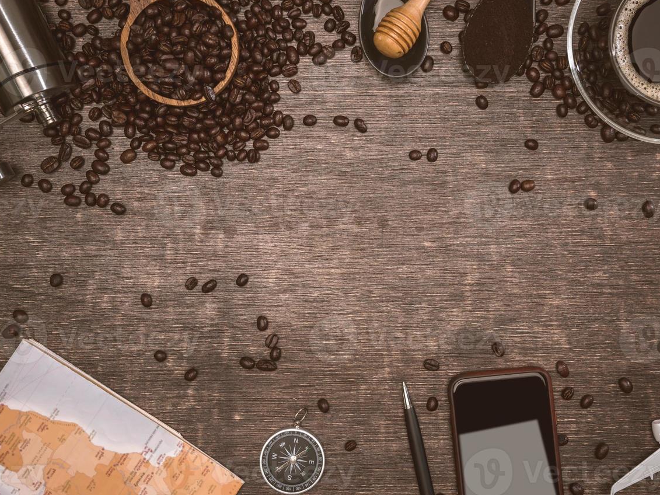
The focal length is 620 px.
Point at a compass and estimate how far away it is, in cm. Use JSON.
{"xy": [292, 459], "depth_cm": 39.9}
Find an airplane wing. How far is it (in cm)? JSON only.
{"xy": [657, 462], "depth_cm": 39.8}
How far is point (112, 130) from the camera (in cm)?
40.9
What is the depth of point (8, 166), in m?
0.404
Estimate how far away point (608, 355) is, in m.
0.410
